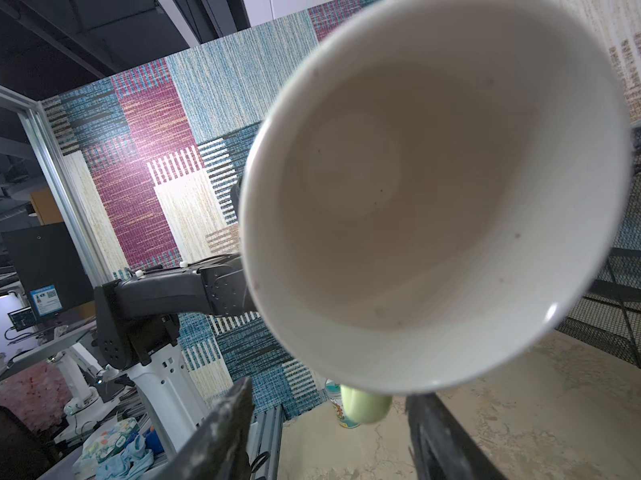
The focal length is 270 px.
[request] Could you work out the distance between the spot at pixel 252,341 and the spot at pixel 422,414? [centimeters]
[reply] 75.8
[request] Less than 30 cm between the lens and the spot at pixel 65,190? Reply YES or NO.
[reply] NO
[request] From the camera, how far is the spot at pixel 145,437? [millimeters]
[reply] 806
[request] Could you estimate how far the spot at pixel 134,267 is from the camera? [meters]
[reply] 0.731
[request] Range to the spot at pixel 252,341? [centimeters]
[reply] 76.9
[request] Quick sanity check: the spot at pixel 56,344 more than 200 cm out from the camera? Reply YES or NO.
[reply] NO
